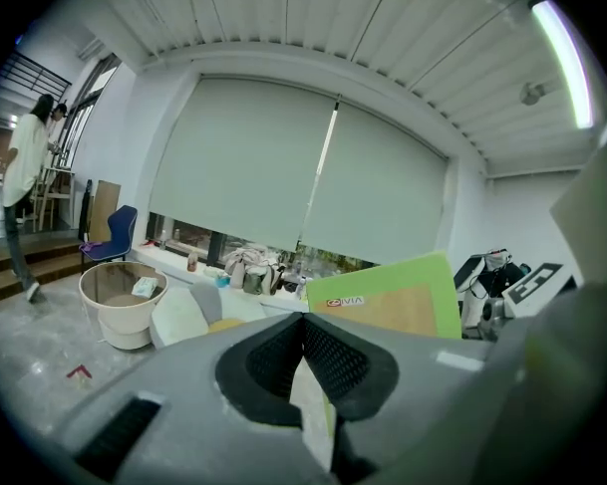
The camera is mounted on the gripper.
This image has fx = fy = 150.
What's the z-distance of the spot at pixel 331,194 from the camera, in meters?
1.430 m
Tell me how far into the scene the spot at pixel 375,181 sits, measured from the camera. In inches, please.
57.9 in
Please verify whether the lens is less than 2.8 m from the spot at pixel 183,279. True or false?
true
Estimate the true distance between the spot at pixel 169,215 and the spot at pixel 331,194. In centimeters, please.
168.6 cm
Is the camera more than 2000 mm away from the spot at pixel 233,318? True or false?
false
